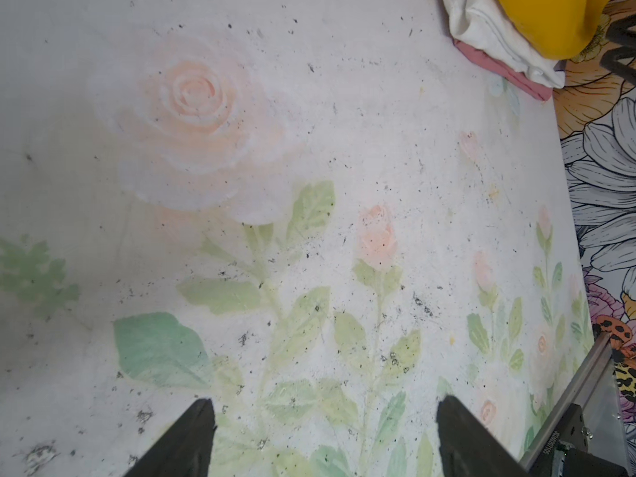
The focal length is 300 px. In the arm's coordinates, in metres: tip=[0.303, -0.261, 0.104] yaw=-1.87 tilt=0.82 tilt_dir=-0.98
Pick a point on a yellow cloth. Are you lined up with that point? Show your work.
Yellow cloth: at (553, 11)
Where the gripper would land if lowered straight down: (231, 362)
Error right in the picture ≈ 0.294 m
Error up in the picture ≈ 0.300 m
Picture right, in the arm's axes = (cos(yaw), sin(yaw)) = (cos(-1.87), sin(-1.87)) = (-0.295, -0.956)
Picture up, in the arm's axes = (-sin(yaw), cos(yaw)) = (0.956, -0.295)
Move = error right × picture right + error up × picture up = 0.294 × (-0.295, -0.956) + 0.300 × (0.956, -0.295) = (0.200, -0.370) m
Target = tip + move = (0.303, -0.261) + (0.200, -0.370) = (0.503, -0.631) m
Distance to move = √(0.200² + (-0.370)²) = 0.421 m
Lined up (within 0.02 m)? 0.421 ≥ 0.02, so no
